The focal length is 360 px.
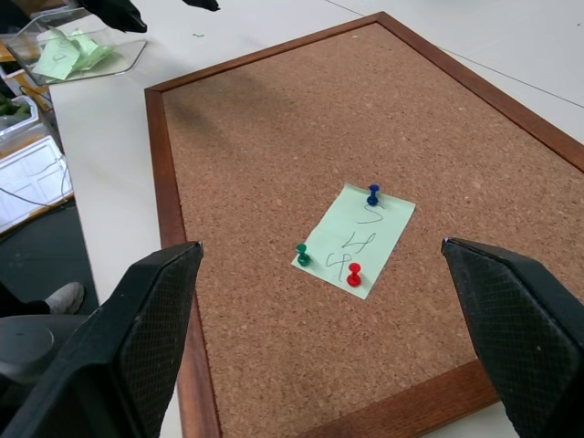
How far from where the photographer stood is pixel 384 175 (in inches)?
10.10

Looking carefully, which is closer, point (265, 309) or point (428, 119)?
point (265, 309)

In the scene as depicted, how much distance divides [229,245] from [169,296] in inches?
6.42

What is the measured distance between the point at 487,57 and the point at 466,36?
48mm

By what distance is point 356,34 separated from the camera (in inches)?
15.65

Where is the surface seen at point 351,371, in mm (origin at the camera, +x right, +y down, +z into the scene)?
(32, 76, 177)

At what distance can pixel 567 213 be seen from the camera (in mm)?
212

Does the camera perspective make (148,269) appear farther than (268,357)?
No

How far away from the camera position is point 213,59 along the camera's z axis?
42.5cm

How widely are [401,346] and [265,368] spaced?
7.1cm

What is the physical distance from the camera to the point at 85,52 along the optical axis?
0.482 metres

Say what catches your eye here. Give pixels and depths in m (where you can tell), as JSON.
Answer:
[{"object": "dark green pushpin", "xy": [303, 251], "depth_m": 0.212}, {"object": "red pushpin", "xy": [355, 271], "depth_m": 0.199}, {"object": "pale green note", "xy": [357, 240], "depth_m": 0.225}, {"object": "blue pin", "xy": [373, 192], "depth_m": 0.236}, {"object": "clear box", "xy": [82, 50]}]

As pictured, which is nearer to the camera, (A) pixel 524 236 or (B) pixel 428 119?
(A) pixel 524 236

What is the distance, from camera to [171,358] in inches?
3.02

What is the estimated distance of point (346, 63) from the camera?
362 mm

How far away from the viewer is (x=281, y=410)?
172 mm

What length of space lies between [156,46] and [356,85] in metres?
0.303

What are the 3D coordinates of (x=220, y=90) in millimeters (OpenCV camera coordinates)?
(-70, -133, 369)
